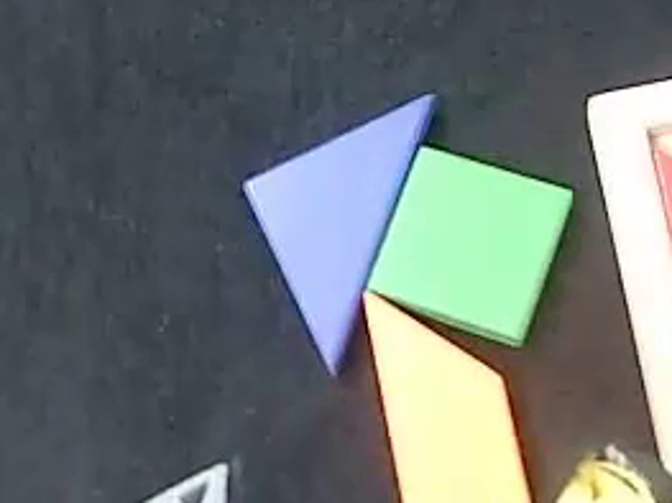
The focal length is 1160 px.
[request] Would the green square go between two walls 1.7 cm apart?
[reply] no
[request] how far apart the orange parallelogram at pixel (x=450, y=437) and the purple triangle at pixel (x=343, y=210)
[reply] 5.5 cm
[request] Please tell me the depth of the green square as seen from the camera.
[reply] 24.5 cm
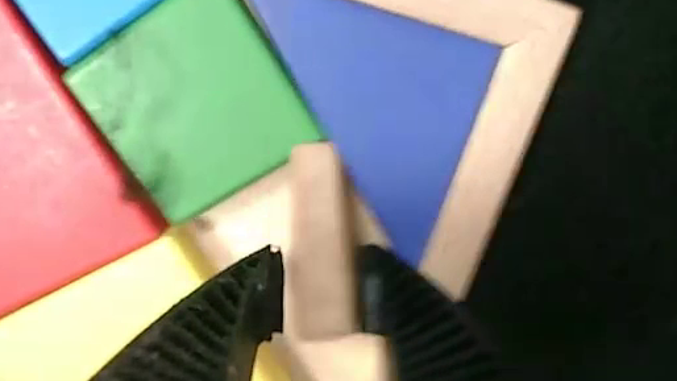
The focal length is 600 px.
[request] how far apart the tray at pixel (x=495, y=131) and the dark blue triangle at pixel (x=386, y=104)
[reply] 2.2 cm
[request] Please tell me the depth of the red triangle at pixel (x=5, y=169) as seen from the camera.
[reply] 12.4 cm
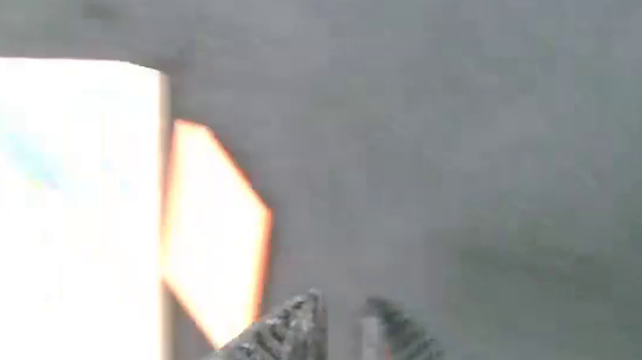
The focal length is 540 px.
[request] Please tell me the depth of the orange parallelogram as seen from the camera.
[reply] 17.9 cm
